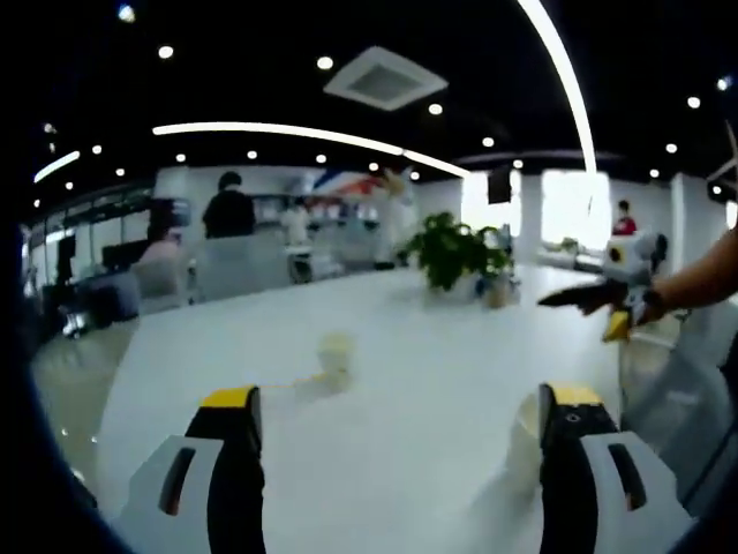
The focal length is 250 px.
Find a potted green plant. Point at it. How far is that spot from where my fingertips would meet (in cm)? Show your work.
Where the fingertips would meet: at (388, 378), depth ≈ 12.4 cm
Potted green plant: at (456, 247), depth ≈ 74.0 cm
Ahead = object depth - fingertip depth = 74.0 - 12.4 = 61.6 cm
Right of the fingertips ≈ 19.7 cm
Down from the fingertips ≈ -16.1 cm
Straight-line distance = sqrt(ahead^2 + right^2 + down^2) = sqrt(61.6^2 + 19.7^2 + (-16.1)^2) = 66.6 cm
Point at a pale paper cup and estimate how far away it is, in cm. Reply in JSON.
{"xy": [333, 358], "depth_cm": 35.8}
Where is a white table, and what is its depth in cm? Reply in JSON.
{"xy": [415, 461], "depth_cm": 23.7}
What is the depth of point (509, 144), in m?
3.832
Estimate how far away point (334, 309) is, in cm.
78.0
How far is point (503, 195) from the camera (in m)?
1.935
